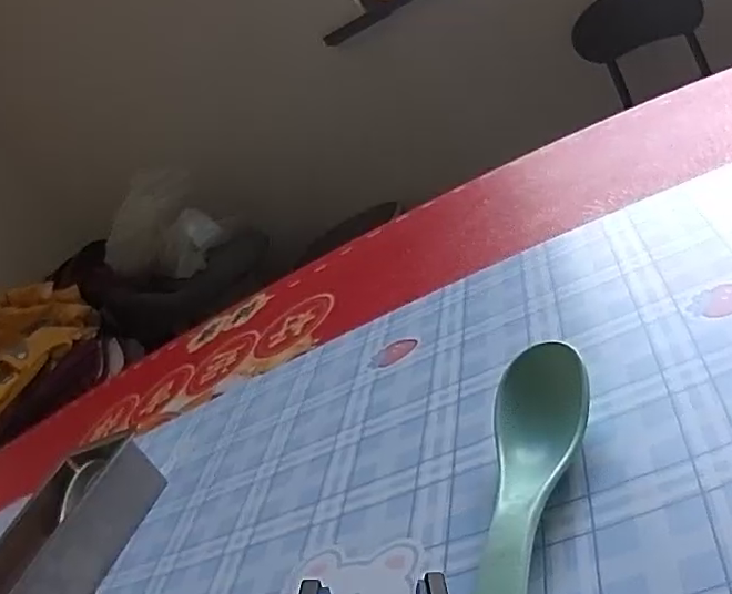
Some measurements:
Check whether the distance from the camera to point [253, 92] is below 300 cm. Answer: Yes.
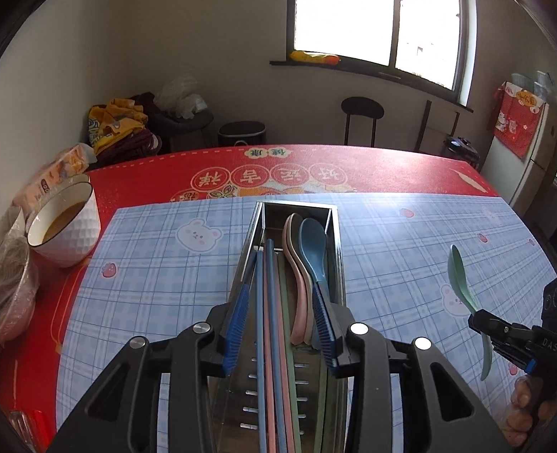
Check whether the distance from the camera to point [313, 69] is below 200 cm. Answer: Yes.
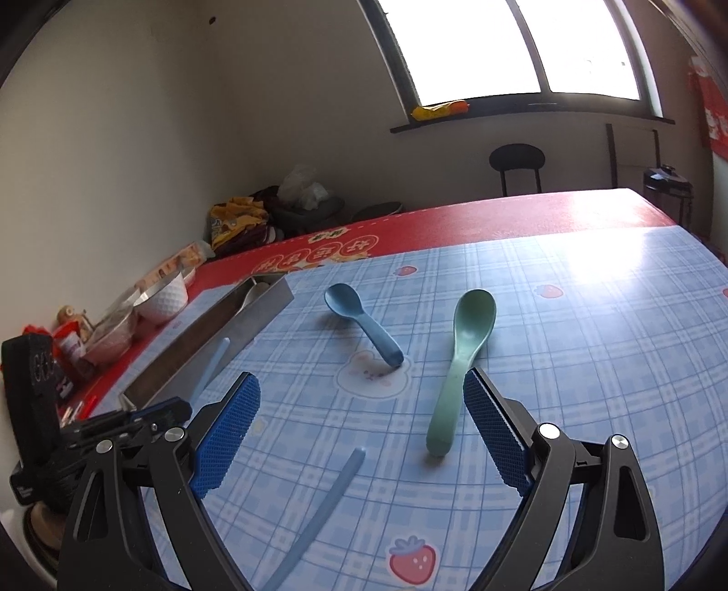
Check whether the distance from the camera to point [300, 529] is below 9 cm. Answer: No.
